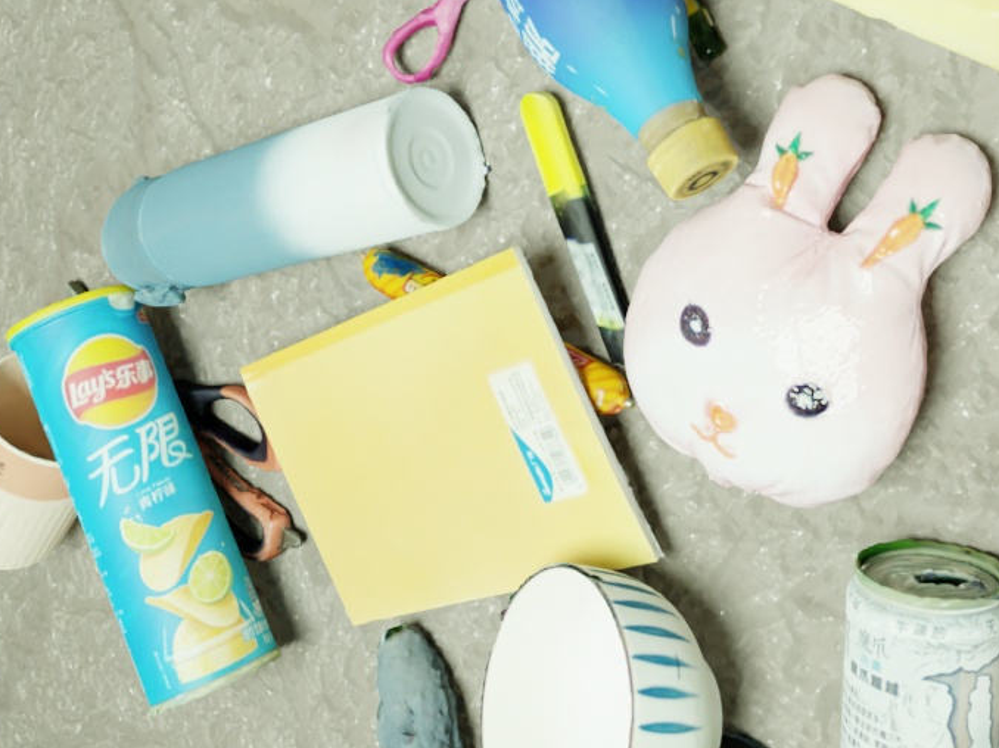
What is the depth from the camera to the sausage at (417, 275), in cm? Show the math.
Edge pixels: (362, 256), (631, 403)
Real size parallel to the image plane ≈ 13.7 cm
Apparent size = √((631 − 362)² + (403 − 256)²) = 307 px
Focal length ≈ 1350 px
Distance from the camera = focal length × real size / apparent size = 1350 × 13.7 / 307 = 60.2 cm
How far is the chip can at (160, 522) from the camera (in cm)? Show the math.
Edge pixels: (68, 299), (217, 688)
Real size parallel to the image plane ≈ 21.6 cm
Apparent size = √((217 − 68)² + (688 − 299)²) = 417 px
Distance from the camera = focal length × real size / apparent size = 1350 × 21.6 / 417 = 69.9 cm
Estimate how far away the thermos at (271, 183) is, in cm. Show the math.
Edge pixels: (107, 266), (481, 141)
Real size parallel to the image plane ≈ 18.9 cm
Apparent size = √((481 − 107)² + (266 − 141)²) = 394 px
Distance from the camera = focal length × real size / apparent size = 1350 × 18.9 / 394 = 64.8 cm
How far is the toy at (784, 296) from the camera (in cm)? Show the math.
Edge pixels: (872, 90), (688, 458)
Real size parallel to the image plane ≈ 15.2 cm
Apparent size = √((872 − 688)² + (458 − 90)²) = 411 px
Distance from the camera = focal length × real size / apparent size = 1350 × 15.2 / 411 = 49.9 cm
